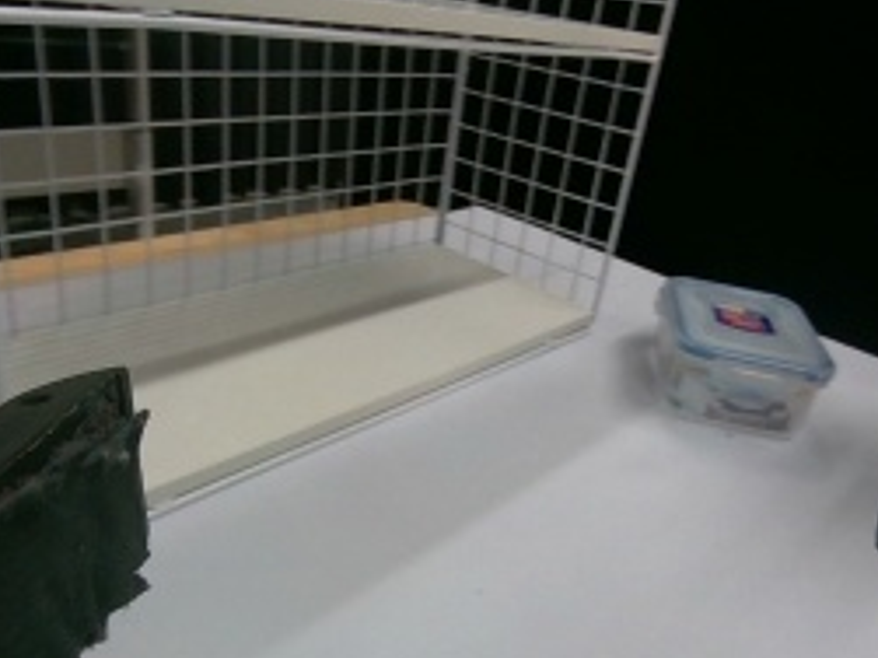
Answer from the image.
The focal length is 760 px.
The box — how wide is it in reality? Reply in plain English. It's about 3.7 in across.
